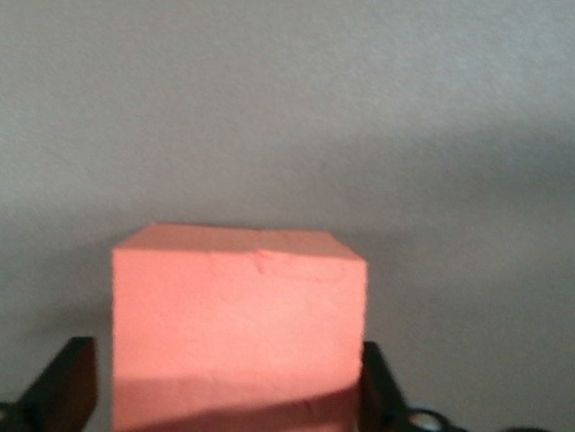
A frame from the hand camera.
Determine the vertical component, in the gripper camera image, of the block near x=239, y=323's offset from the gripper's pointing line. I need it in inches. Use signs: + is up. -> 1.2
